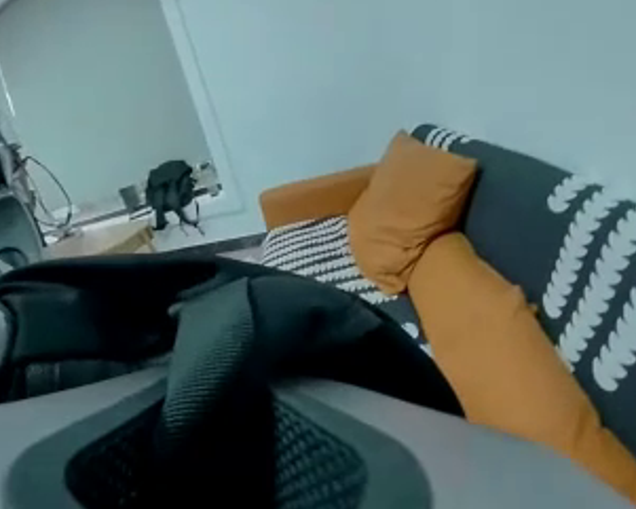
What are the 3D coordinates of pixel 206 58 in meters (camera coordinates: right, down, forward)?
(-0.557, -1.061, 1.457)

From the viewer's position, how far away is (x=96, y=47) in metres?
1.501

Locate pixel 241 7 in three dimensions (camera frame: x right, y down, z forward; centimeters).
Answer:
(-32.4, -127.2, 134.2)

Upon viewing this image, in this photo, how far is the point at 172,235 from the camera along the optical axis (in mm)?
1944

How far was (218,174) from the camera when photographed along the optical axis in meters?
1.772

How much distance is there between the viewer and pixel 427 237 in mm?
703

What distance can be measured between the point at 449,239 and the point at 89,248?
163.3 centimetres

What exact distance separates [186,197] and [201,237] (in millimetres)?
277

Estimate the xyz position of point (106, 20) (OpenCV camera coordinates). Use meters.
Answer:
(-1.274, -1.516, 1.424)

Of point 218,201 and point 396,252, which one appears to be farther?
point 218,201

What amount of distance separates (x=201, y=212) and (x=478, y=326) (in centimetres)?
173.0

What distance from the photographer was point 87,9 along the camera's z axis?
4.492 feet

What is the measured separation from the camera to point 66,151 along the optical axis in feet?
6.030

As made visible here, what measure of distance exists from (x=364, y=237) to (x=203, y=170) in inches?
56.54

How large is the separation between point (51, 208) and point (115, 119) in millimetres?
1067

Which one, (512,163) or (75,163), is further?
(75,163)

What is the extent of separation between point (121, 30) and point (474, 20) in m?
1.986

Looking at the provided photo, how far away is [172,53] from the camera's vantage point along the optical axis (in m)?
1.571

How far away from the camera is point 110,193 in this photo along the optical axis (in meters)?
2.015

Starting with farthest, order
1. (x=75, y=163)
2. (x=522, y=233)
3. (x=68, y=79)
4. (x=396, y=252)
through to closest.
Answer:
(x=75, y=163) > (x=68, y=79) > (x=396, y=252) > (x=522, y=233)

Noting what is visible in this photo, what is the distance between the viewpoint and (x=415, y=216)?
717 mm

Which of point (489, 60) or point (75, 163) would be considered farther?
point (75, 163)

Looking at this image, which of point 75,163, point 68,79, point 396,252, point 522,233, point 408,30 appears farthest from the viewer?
point 75,163
